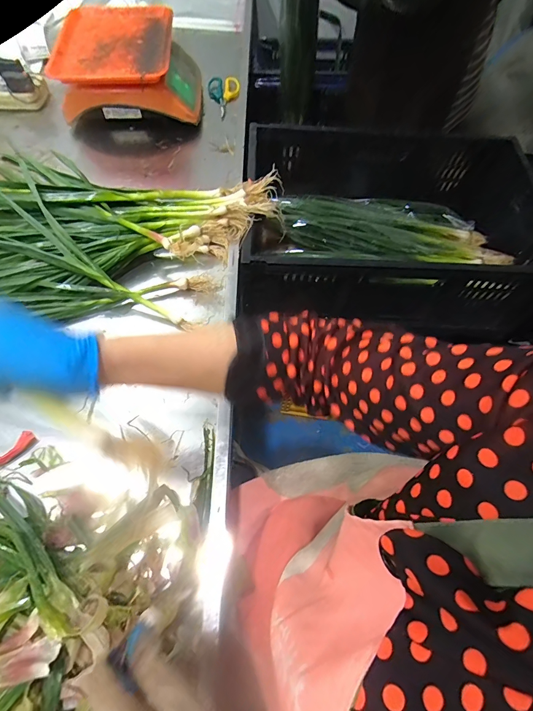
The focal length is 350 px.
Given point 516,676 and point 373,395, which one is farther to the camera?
point 373,395

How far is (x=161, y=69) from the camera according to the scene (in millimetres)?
703

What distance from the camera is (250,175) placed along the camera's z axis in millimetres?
706

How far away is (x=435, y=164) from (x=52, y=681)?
1143 mm

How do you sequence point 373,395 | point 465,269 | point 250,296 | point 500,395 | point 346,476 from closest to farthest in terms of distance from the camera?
point 500,395, point 373,395, point 346,476, point 465,269, point 250,296

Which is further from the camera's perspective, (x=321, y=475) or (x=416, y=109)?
(x=416, y=109)

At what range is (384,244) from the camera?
73.0 cm

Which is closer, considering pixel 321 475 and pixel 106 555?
pixel 106 555

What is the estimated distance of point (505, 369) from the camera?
21.2 centimetres

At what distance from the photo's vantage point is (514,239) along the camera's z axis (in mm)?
791

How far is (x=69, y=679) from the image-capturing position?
13.03 inches

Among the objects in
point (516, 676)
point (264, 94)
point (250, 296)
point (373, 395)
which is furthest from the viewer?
point (264, 94)

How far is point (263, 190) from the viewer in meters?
0.650

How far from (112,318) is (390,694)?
57.4 cm

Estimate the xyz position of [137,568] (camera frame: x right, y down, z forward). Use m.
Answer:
(-0.150, 0.247, 0.406)

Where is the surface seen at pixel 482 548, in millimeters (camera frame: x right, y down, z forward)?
(108, 96, 175)

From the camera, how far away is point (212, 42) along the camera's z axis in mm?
990

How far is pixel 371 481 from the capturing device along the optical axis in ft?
1.496

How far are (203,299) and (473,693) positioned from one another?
22.18 inches

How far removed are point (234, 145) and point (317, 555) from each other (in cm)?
79.1

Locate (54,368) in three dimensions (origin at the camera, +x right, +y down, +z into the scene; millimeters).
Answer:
(-155, 10, 258)

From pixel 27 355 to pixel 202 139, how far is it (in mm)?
728

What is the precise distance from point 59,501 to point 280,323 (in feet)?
1.215
